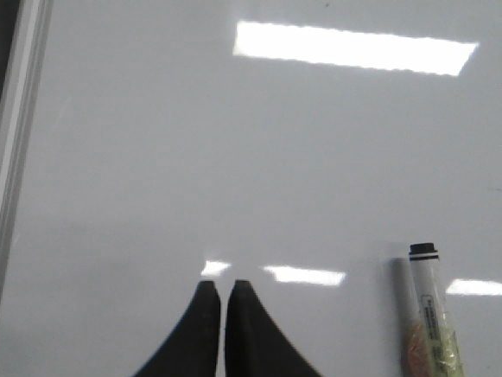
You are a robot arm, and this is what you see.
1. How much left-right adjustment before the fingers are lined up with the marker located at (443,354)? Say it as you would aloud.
Twelve centimetres to the right.
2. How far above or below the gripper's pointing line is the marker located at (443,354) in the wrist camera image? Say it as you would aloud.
Nine centimetres down.
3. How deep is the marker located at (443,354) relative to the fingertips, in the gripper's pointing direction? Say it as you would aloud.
Eight centimetres.
